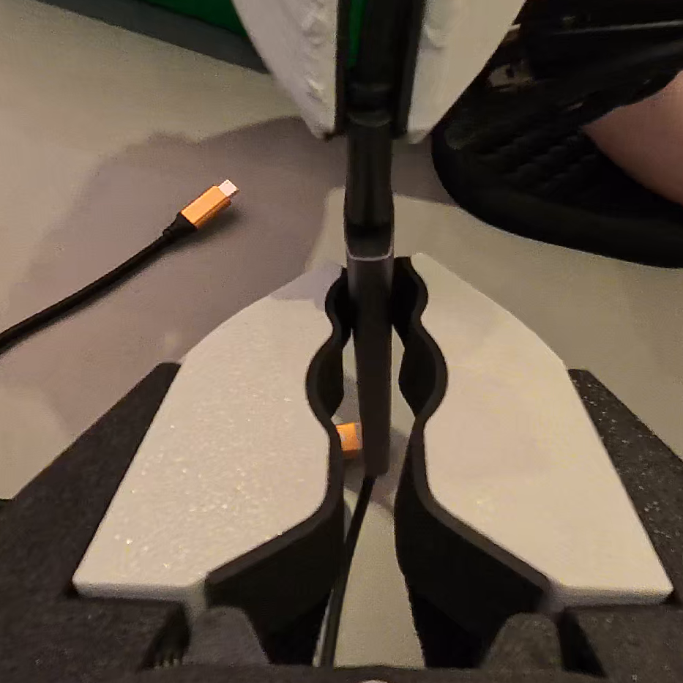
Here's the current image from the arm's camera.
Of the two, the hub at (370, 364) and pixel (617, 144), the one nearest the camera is the hub at (370, 364).
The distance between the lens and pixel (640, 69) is ten centimetres.
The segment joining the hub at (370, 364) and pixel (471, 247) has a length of twenty centimetres.
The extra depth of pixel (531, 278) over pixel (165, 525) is twenty-three centimetres.
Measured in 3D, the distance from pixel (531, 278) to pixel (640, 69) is twenty-one centimetres.
